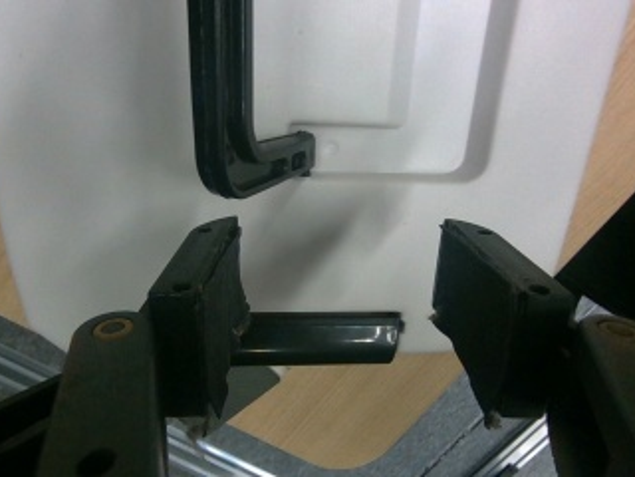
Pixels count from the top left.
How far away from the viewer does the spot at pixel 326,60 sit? 11.5 centimeters
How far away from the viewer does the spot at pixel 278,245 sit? 13.2 centimeters
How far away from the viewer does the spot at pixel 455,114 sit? 12.6 centimeters
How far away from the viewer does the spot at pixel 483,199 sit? 13.4 centimeters
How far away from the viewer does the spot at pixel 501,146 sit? 12.9 centimeters
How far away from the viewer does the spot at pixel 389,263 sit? 13.8 centimeters
